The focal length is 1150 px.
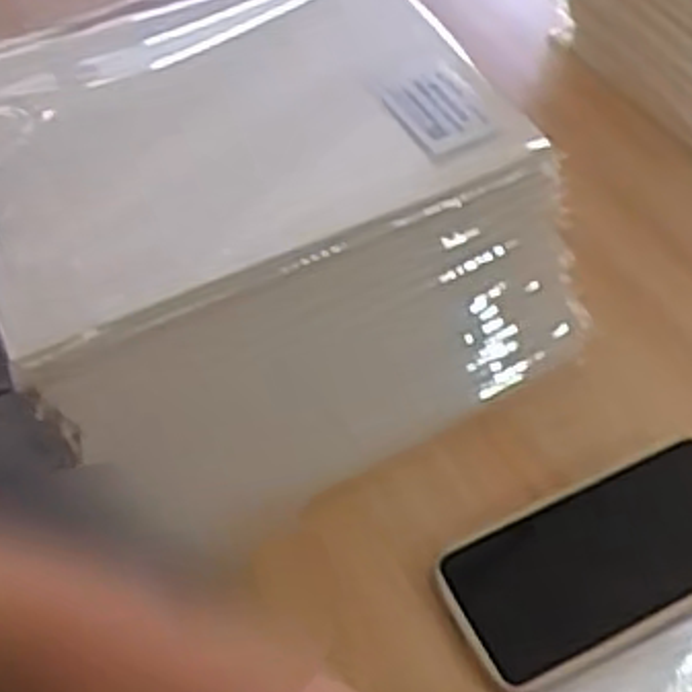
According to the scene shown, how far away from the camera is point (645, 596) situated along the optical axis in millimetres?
548

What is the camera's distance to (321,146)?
0.53 meters

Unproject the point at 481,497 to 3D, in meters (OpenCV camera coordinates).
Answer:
(0.069, 0.077, 0.587)

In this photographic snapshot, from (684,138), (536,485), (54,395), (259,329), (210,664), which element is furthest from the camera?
(684,138)

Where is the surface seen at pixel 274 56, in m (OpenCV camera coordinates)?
(-0.035, -0.142, 0.564)

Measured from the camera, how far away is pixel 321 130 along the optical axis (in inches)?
20.94

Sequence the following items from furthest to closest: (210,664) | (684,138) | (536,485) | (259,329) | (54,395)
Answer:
(684,138) → (536,485) → (259,329) → (54,395) → (210,664)

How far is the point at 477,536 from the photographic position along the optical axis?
57.4 cm

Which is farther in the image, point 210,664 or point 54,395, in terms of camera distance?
point 54,395

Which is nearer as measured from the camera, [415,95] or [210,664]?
[210,664]

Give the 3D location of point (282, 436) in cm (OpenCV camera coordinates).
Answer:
(-3.1, 4.4, 56.5)

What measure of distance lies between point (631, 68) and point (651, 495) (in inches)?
11.97

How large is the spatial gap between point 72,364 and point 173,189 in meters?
0.10

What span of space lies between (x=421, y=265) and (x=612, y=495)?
16.6 cm

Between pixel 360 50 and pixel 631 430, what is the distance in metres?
0.24

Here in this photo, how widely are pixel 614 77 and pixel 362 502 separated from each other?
35.2cm

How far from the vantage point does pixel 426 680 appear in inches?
21.09

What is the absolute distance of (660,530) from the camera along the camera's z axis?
56.9 cm

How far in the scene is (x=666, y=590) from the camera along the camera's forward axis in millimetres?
551

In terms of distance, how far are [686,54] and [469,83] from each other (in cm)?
21.7

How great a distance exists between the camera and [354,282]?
515 mm

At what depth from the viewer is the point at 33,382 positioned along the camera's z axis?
0.46 metres

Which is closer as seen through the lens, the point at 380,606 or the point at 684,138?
the point at 380,606
